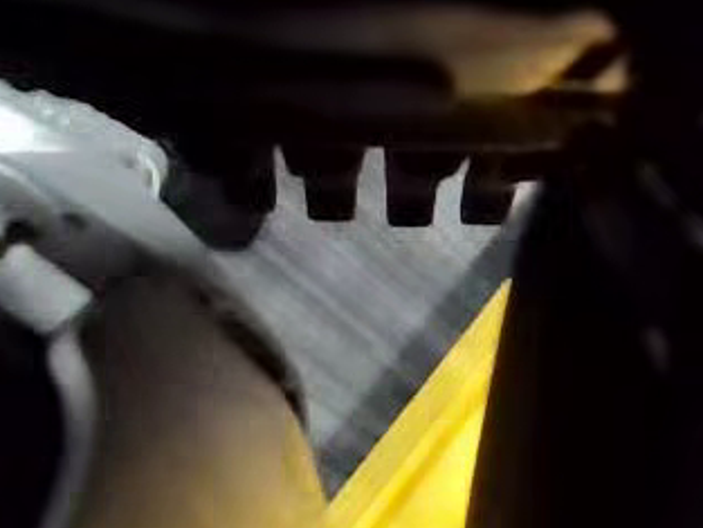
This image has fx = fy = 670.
Depth-wise, the surface at x=497, y=515 or the surface at x=263, y=185: which comes first? Reply in plain English.
Should be the surface at x=497, y=515.
What depth would a depth sensor at the camera report for the surface at x=371, y=120, in millimetres? Reply in plain English.
Roughly 69 millimetres.
Please report how much more distance separates the camera from the surface at x=333, y=243 than from the surface at x=353, y=95. (in millimetres) Reply in plain English.
By about 553 millimetres.
Find the distance between the surface at x=263, y=185 and the surface at x=353, y=95. (in millimetres) Reply in plain English.
~52 millimetres
How much distance lies between the surface at x=371, y=120 and the surface at x=481, y=93, point to point, in millimetres? Reply in plain English.
Close to 13 millimetres.
